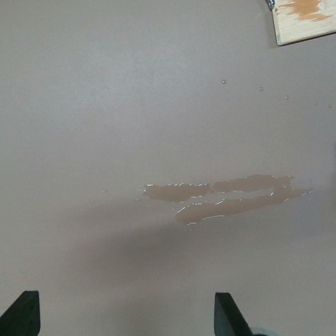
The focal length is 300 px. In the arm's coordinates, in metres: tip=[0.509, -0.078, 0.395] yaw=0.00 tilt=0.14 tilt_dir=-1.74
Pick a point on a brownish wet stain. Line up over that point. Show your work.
Brownish wet stain: pixel (229, 208)
Spot straight below the gripper: (146, 172)
Error right in the image: about 0.158 m
Error up in the image: about -0.074 m
Image right, in the arm's axes = (cos(yaw), sin(yaw)) = (cos(0.00), sin(0.00)) = (1.000, 0.000)
Image up, in the arm's axes = (-sin(yaw), cos(yaw)) = (0.000, 1.000)
Move = error right * image right + error up * image up = 0.158 * (1.000, 0.000) + (-0.074) * (0.000, 1.000) = (0.158, -0.074) m
New position = tip + move = (0.509, -0.078) + (0.158, -0.074) = (0.667, -0.152) m
Length of the move = sqrt(0.158^2 + (-0.074)^2) = 0.174 m
Lined up already (within 0.02 m)? 0.174 >= 0.02, so no
